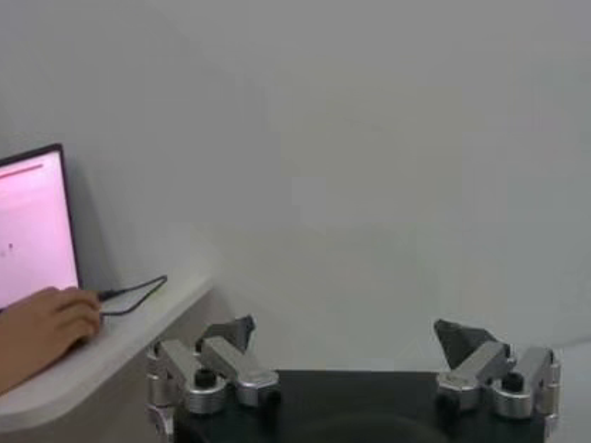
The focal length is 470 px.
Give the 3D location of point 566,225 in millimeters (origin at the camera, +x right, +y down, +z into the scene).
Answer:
(362, 6, 596)

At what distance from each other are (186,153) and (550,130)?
504 millimetres

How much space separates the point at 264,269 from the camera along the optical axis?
0.700 metres

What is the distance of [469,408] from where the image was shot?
14.7cm

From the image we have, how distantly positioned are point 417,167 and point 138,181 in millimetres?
416

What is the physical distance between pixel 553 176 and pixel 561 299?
171 millimetres

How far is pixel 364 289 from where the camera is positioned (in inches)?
26.40

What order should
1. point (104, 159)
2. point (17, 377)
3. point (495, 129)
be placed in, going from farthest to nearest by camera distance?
point (104, 159) → point (495, 129) → point (17, 377)

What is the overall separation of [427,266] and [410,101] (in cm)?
22.9

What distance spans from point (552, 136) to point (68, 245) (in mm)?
694

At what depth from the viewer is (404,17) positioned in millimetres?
590

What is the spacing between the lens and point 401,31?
1.952ft

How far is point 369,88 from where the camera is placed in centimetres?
61.9

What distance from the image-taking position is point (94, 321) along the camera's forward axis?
0.535m

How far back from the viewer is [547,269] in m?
0.611

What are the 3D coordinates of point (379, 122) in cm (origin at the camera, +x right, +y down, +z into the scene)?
(11.4, -13.4, 62.4)

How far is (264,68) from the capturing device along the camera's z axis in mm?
646

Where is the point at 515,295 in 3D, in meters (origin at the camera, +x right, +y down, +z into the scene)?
(0.305, 0.102, 0.627)

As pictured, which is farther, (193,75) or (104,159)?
(104,159)

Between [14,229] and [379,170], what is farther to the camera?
[14,229]

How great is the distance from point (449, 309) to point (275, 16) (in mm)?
472

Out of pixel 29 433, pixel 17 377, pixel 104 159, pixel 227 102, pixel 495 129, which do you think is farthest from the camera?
pixel 29 433

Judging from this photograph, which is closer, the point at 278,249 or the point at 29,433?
the point at 278,249
